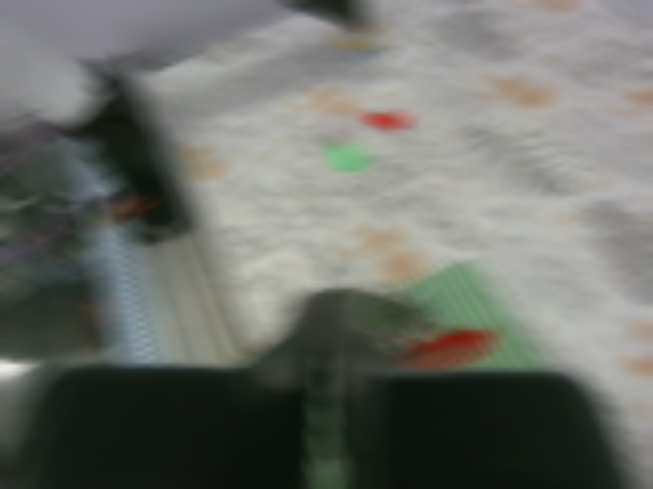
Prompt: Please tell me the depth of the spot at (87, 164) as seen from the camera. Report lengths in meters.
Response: About 0.556 m.

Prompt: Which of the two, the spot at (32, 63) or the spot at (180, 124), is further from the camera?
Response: The spot at (180, 124).

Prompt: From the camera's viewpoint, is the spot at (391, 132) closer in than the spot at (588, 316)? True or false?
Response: False.

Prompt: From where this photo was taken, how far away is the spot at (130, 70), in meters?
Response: About 0.654 m.

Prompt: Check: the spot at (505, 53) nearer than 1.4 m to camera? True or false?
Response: True.

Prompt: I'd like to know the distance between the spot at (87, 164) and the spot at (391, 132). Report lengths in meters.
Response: About 0.425 m.

